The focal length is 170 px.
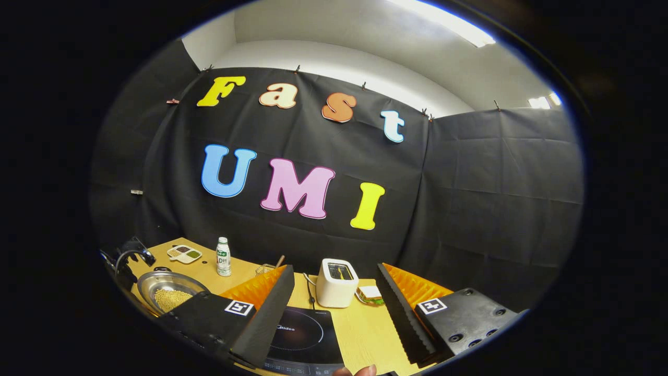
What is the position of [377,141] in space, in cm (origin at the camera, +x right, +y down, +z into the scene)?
(29.5, -40.5, 110.7)

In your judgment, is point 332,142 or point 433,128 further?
point 433,128

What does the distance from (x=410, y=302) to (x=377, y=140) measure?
1.17m

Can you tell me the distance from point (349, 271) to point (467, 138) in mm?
1239

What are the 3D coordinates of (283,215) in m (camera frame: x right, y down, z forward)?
(-0.303, 0.154, 0.940)

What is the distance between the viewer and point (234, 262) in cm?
70.2

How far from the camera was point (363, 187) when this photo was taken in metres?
1.05

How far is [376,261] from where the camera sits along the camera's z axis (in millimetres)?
1051

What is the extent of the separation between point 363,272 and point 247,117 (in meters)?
1.40

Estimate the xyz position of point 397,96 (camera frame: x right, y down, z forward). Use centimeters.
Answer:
(60.3, -104.9, 129.9)

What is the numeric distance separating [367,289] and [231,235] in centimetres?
81.8

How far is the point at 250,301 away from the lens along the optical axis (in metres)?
0.07

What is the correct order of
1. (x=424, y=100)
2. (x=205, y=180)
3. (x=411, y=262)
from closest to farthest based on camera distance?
1. (x=205, y=180)
2. (x=411, y=262)
3. (x=424, y=100)

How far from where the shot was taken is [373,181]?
1.07 meters

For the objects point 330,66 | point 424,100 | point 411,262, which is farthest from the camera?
point 424,100

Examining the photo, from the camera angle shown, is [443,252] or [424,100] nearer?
[443,252]

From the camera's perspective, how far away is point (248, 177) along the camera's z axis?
2.906 feet

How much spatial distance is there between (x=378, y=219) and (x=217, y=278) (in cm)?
99.6

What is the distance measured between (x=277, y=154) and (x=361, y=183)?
56.3cm

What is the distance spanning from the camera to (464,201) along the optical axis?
821mm

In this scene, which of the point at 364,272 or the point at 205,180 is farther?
the point at 364,272

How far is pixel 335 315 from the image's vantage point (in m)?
0.45

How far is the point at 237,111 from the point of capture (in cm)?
83.5
